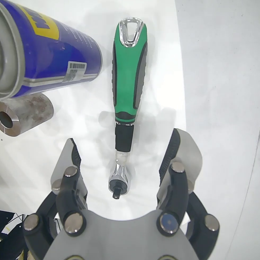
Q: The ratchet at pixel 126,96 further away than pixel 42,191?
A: no
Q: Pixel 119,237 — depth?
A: About 5.3 centimetres from the camera.
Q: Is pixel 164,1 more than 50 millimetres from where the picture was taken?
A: yes
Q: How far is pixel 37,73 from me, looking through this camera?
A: Approximately 6.1 centimetres.
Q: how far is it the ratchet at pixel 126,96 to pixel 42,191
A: My estimate is 27.3 centimetres.
